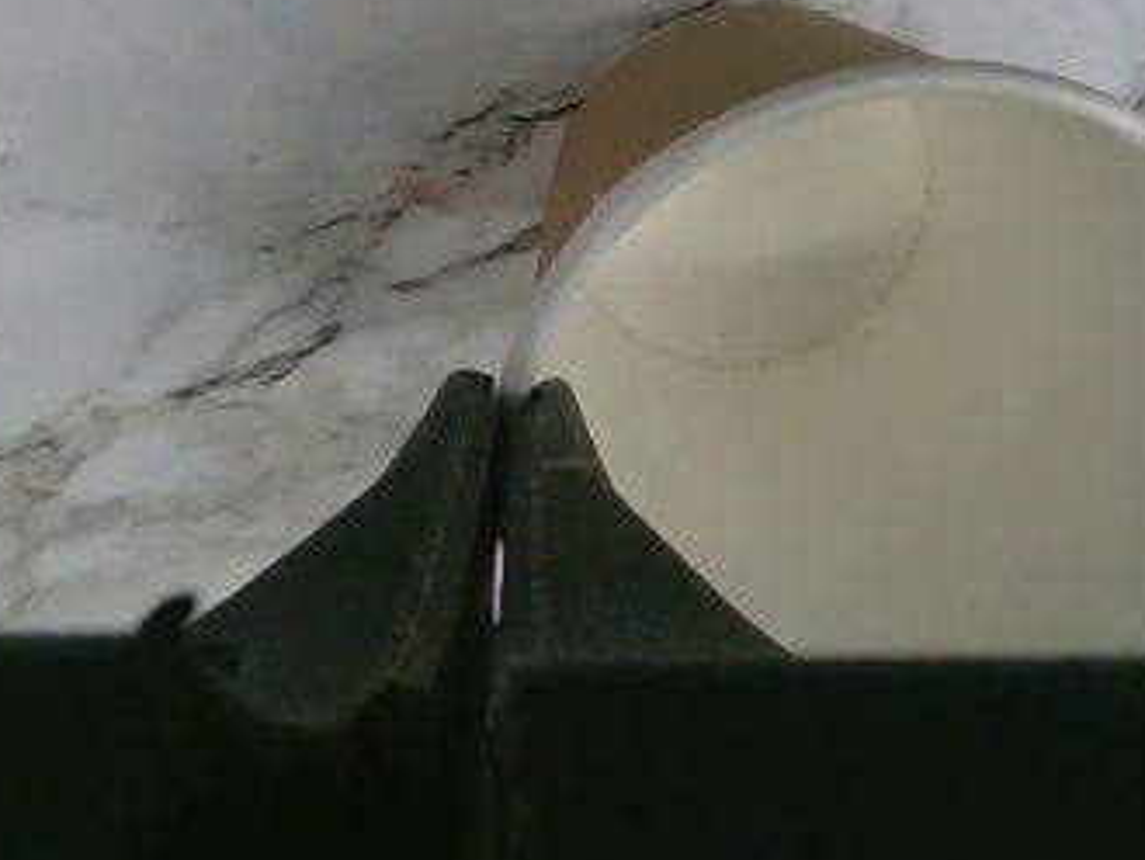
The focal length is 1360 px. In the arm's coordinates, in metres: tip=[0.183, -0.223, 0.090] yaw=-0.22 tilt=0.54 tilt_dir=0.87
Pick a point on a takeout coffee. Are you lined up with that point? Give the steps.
Takeout coffee: pixel (942, 362)
Spot straight below the gripper: (397, 171)
Error right in the image ≈ 0.073 m
Error up in the image ≈ -0.021 m
Image right, in the arm's axes = (cos(yaw), sin(yaw)) = (cos(-0.22), sin(-0.22)) = (0.976, -0.218)
Image up, in the arm's axes = (-sin(yaw), cos(yaw)) = (0.218, 0.976)
Move = error right * image right + error up * image up = 0.073 * (0.976, -0.218) + (-0.021) * (0.218, 0.976) = (0.067, -0.036) m
New position = tip + move = (0.183, -0.223) + (0.067, -0.036) = (0.250, -0.259) m
Length of the move = sqrt(0.067^2 + (-0.036)^2) = 0.076 m
Lined up (within 0.02 m)? 0.076 >= 0.02, so no
